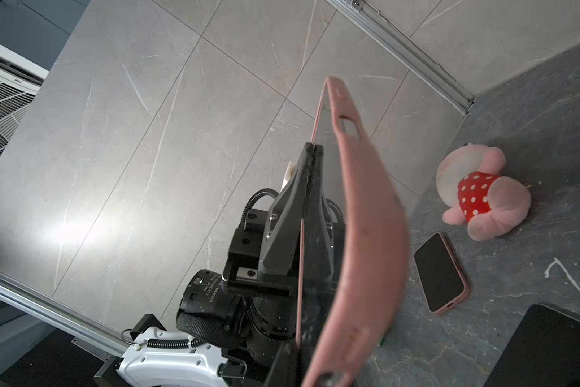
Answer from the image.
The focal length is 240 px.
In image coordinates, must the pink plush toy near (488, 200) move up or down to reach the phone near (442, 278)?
down

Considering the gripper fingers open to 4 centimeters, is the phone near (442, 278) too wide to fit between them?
yes

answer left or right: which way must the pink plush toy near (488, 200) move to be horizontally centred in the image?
left

